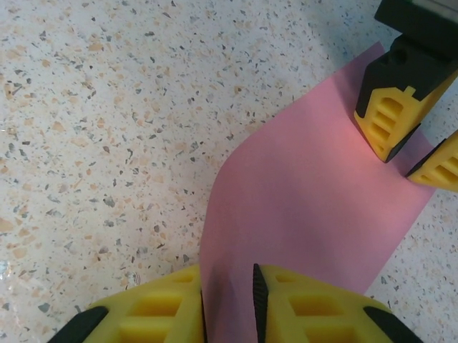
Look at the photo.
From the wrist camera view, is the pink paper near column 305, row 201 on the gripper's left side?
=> no
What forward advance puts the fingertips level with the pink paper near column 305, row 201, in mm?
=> That'd be 48 millimetres.
